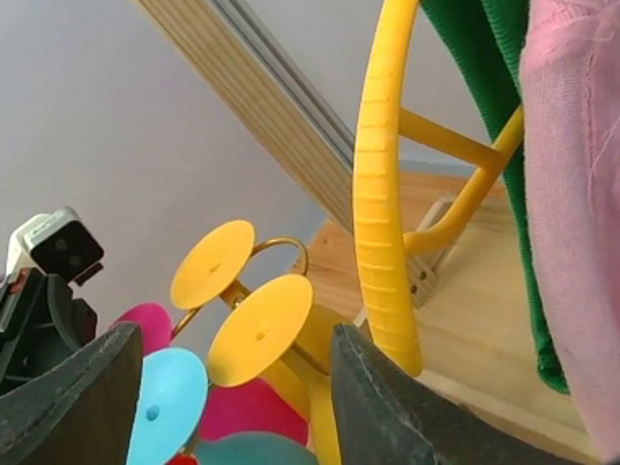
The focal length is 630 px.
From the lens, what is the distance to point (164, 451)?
0.988 ft

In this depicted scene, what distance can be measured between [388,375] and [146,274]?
88.0cm

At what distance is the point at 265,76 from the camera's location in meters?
0.607

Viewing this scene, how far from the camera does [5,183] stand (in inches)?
32.11

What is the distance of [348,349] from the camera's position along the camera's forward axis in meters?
0.126

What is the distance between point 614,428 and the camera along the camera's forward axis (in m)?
0.176

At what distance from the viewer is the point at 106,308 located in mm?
919

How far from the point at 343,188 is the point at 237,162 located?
36.8cm

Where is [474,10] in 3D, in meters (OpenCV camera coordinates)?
(0.045, -0.062, 0.181)

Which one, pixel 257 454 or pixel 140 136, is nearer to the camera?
pixel 257 454

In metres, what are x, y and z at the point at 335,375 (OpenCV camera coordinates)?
(0.005, 0.032, 0.143)

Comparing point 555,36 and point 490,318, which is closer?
point 555,36

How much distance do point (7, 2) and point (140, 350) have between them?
0.793 meters

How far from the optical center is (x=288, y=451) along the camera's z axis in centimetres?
38.2

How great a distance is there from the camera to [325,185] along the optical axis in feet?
2.168

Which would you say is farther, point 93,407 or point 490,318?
point 490,318

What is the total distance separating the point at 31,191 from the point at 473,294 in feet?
1.927
